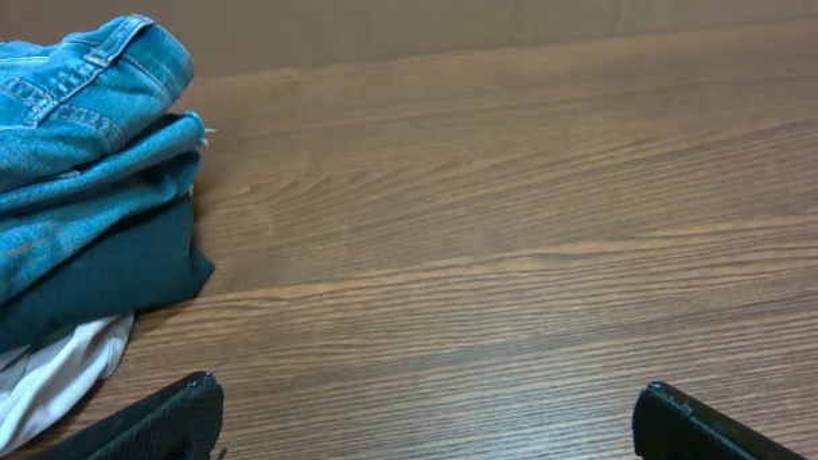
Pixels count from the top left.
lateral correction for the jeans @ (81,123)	left
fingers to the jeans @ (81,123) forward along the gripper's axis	173 millimetres
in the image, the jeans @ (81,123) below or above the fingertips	above
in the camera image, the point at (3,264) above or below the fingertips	above
